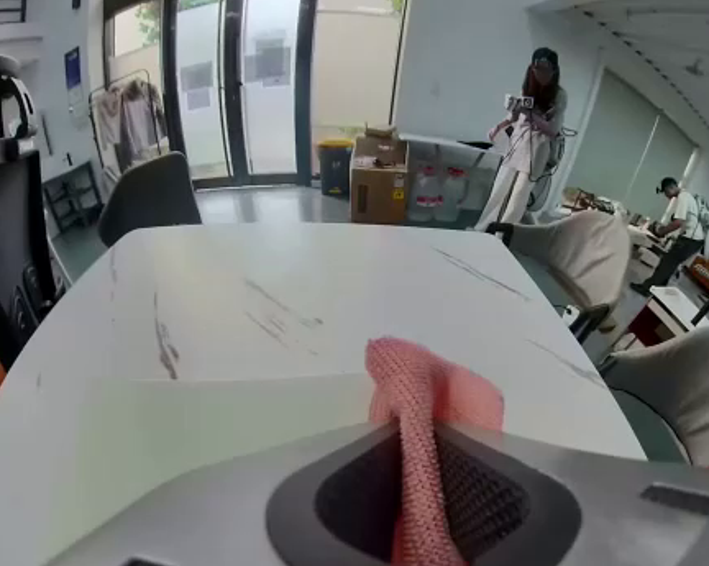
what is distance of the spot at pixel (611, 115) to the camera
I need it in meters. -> Approx. 1.72 m
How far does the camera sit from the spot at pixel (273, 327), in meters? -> Approx. 0.23 m
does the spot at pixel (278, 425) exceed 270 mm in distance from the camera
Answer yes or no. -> No
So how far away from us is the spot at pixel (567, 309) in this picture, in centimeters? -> Approx. 130 cm
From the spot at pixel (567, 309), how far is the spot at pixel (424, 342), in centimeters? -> Approx. 176 cm
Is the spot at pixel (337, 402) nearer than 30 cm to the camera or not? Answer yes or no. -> Yes
